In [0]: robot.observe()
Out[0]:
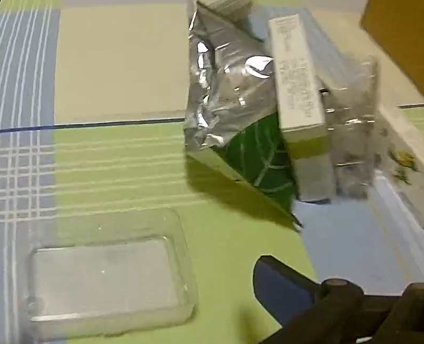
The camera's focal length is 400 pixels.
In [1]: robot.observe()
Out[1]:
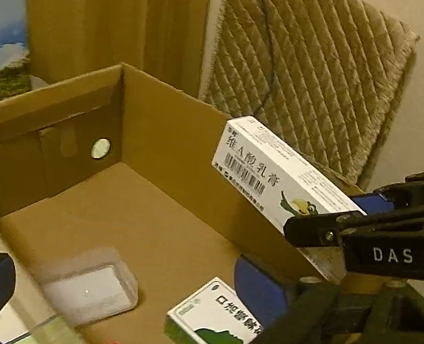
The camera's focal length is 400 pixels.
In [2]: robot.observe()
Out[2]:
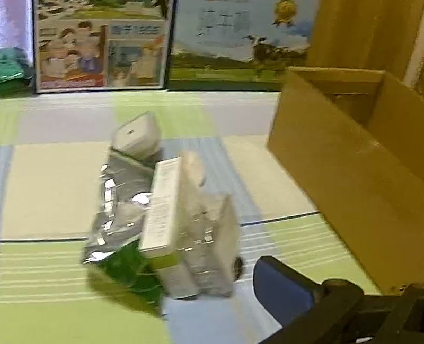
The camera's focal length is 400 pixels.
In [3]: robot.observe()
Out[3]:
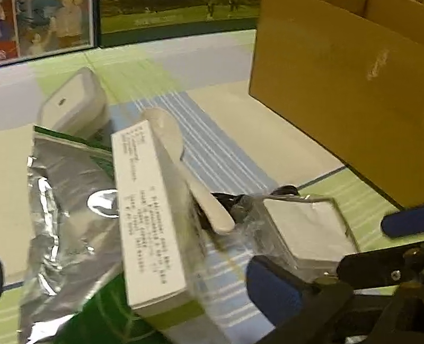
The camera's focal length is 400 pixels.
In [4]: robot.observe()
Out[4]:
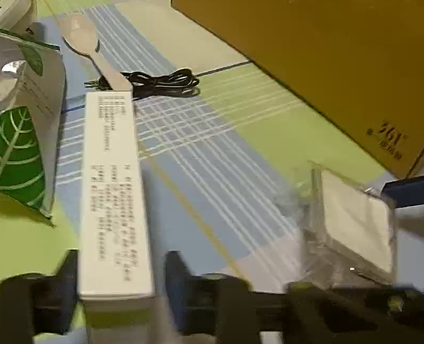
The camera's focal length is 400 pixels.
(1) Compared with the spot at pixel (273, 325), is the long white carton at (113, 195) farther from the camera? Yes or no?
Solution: Yes.
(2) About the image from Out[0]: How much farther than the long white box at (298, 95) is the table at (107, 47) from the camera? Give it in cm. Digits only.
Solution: 9.9
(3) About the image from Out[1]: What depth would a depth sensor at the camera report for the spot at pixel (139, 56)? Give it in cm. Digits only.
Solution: 82.8
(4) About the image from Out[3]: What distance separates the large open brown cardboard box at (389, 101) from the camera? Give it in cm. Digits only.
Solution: 29.2
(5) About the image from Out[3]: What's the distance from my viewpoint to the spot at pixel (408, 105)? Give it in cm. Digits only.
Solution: 27.8
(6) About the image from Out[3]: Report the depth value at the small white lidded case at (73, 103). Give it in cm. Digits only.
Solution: 29.0
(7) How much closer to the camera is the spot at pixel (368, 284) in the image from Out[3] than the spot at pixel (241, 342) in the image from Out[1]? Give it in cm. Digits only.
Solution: 10.1
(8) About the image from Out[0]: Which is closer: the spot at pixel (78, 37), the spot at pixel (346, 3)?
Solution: spot at pixel (78, 37)
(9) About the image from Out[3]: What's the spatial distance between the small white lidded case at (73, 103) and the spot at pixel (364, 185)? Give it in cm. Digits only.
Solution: 25.6
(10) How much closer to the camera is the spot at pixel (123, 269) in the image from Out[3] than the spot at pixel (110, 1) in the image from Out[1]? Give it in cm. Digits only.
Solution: 51.7
